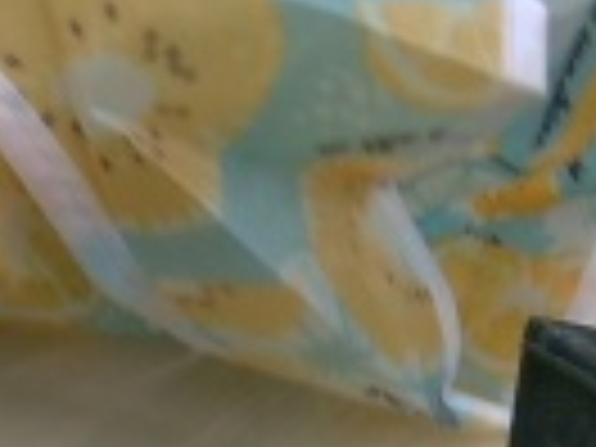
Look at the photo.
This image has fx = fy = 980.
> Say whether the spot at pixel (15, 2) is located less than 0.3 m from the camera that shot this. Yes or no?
yes
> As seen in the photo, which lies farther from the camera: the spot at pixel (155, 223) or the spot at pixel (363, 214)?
That's the spot at pixel (363, 214).
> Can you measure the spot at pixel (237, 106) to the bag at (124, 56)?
About 0.018 m.
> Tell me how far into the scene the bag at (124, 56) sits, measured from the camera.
Maybe 0.123 m.
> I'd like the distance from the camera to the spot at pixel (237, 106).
The camera is 0.133 m from the spot at pixel (237, 106).
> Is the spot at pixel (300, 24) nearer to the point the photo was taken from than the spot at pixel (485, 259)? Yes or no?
yes
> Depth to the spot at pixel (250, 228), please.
Maybe 0.139 m.
